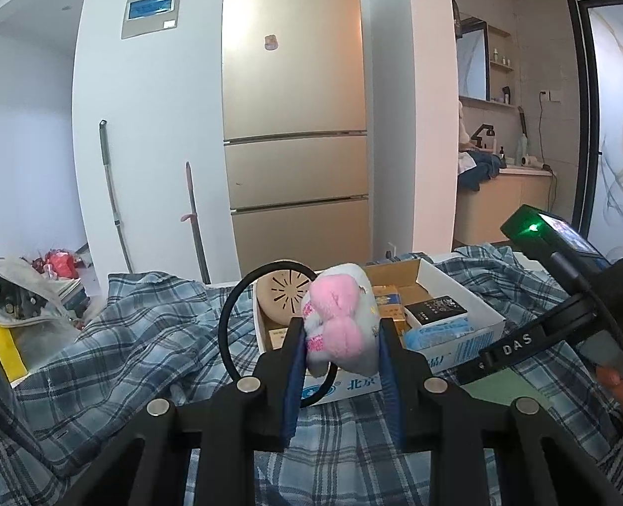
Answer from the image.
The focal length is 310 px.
Prompt: Which lies at a shorter distance from the camera: point <282, 125> or the open cardboard box located at <465, 300>?
[1] the open cardboard box located at <465, 300>
[2] point <282, 125>
Response: [1] the open cardboard box located at <465, 300>

Prompt: I'd like the distance from the camera to the plaid cloth located at <142, 344>.
[1] 57.1 centimetres
[2] 29.0 centimetres
Response: [2] 29.0 centimetres

Prompt: Is point <186, 53> nearer to the point the photo was taken from than point <105, 259>?
[1] Yes
[2] No
Response: [1] Yes

Prompt: How far from the camera would you say point <551, 28> is?
[1] 71.8 centimetres
[2] 44.9 centimetres
[3] 28.1 centimetres
[4] 114.7 centimetres
Response: [4] 114.7 centimetres

Prompt: Which one's further back, point <217, 44> or point <362, 112>?
[1] point <217, 44>
[2] point <362, 112>
Response: [1] point <217, 44>

